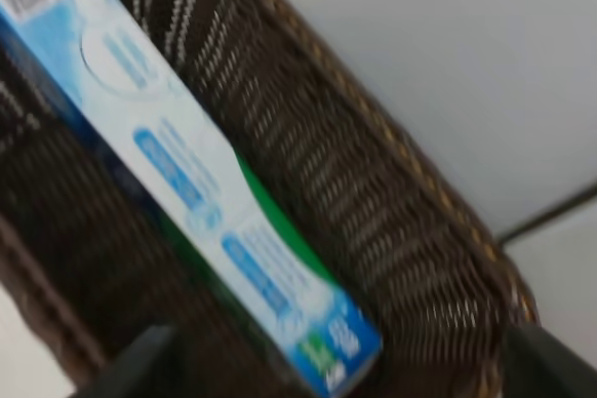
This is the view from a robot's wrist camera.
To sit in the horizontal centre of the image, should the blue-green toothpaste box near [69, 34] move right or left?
right
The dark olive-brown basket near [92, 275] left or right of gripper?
left
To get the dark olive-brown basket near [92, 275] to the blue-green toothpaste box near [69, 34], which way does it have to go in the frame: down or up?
up
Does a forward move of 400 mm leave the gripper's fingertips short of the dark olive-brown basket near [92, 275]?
Nope
